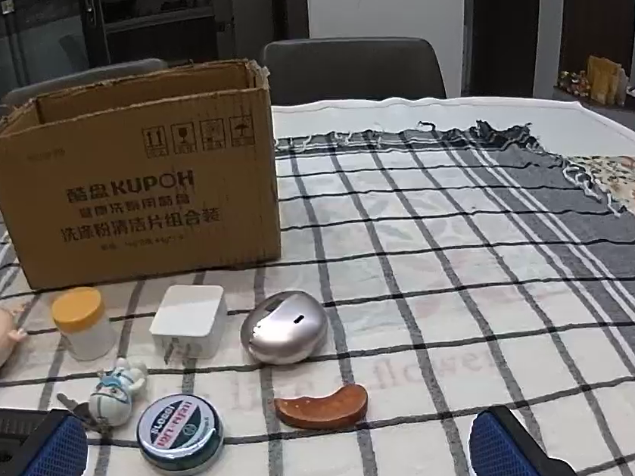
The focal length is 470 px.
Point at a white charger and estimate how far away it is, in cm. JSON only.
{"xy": [187, 325], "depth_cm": 31.0}
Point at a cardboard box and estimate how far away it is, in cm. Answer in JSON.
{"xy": [149, 174], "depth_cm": 33.2}
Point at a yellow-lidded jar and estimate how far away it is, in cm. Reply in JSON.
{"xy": [78, 311], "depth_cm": 30.3}
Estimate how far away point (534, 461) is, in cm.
7.8
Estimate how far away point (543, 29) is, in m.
2.326
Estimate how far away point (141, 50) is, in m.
3.112
